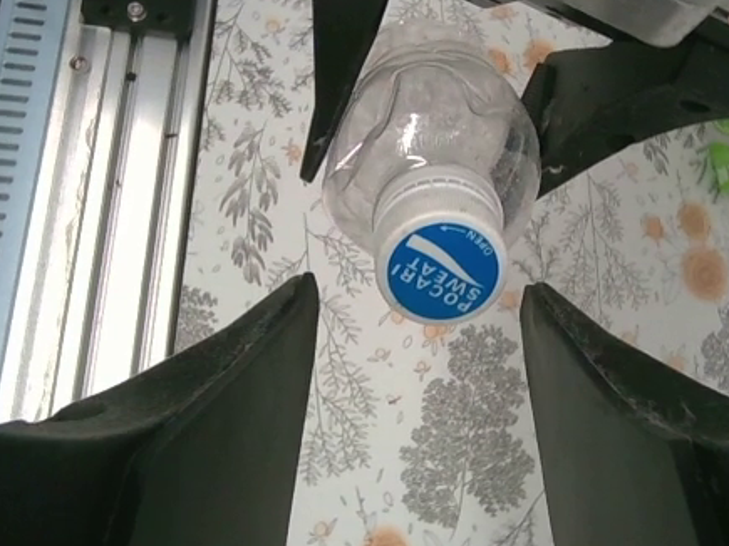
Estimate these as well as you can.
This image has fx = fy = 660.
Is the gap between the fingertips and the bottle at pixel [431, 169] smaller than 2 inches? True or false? true
